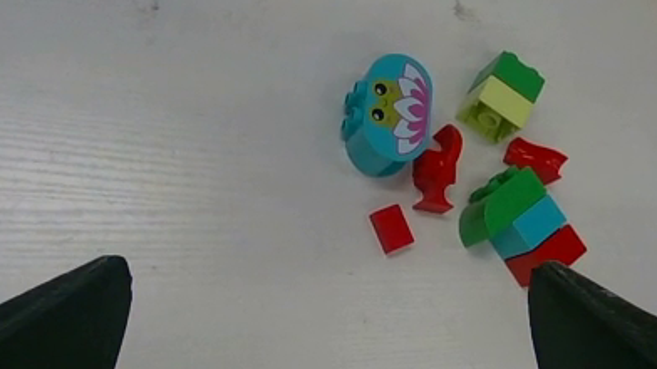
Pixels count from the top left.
If the gripper wants to line up with the green lego @ (506, 197), which way should it move laterally?
Answer: right
Does pushing the gripper 30 centimetres ahead make its fingertips overshoot the green lego @ (506, 197)?
Answer: yes
Is the red lego @ (434, 166) more than 9.9 centimetres distant from the gripper fingertips along a straight line?
Answer: yes
